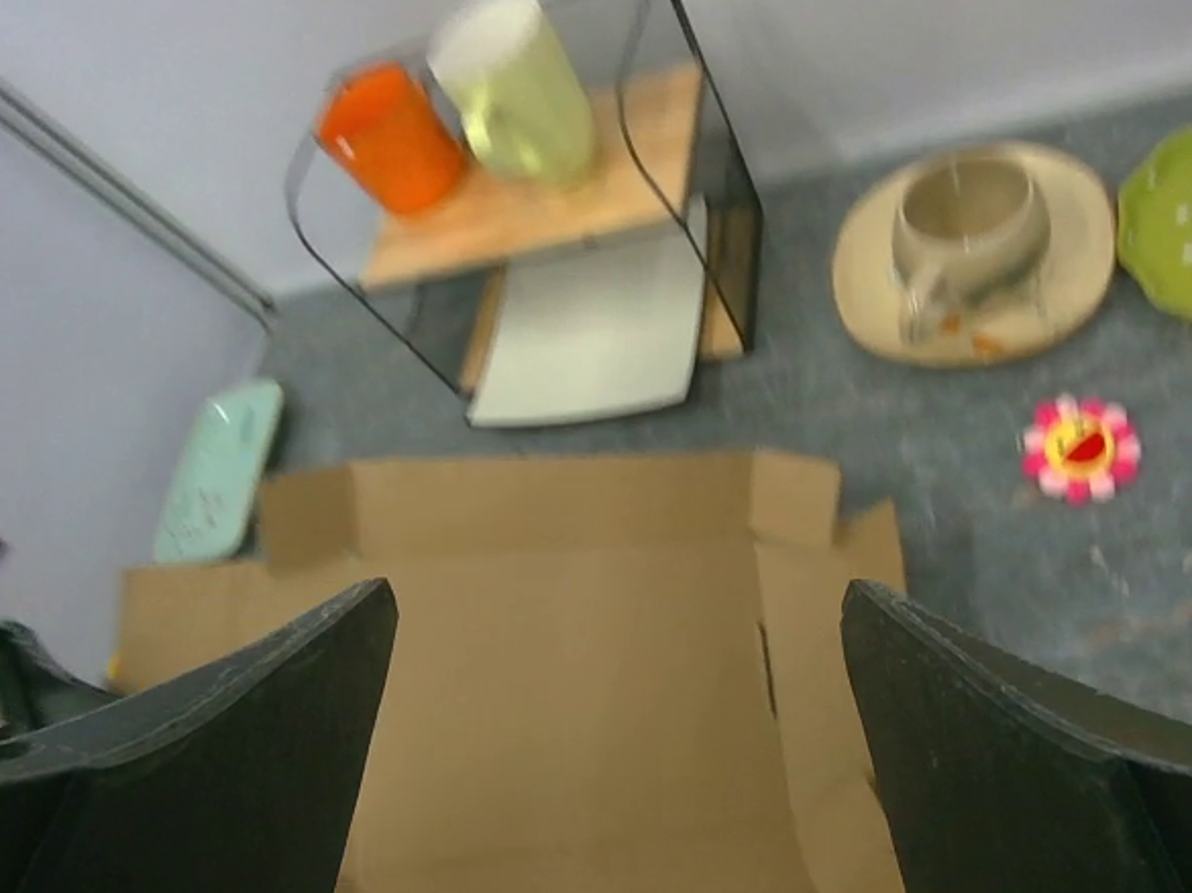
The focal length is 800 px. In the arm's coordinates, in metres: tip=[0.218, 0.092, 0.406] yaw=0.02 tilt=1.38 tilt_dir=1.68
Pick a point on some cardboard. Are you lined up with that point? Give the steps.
Cardboard: pixel (591, 798)
Going straight down, the gripper lands at: (908, 811)
Gap right in the picture: about -0.150 m
Gap up in the picture: about 0.004 m
Picture right, in the arm's axes = (cos(yaw), sin(yaw)) = (cos(0.02), sin(0.02)) = (1.000, 0.020)
Picture up, in the arm's axes = (-sin(yaw), cos(yaw)) = (-0.020, 1.000)
Move = gap right * picture right + gap up * picture up = -0.150 * (1.000, 0.020) + 0.004 * (-0.020, 1.000) = (-0.150, 0.001) m
Target = tip + move = (0.218, 0.092) + (-0.150, 0.001) = (0.068, 0.093) m
Length of the move = sqrt((-0.150)^2 + 0.001^2) = 0.150 m
Lined up (within 0.02 m)? 0.150 >= 0.02, so no
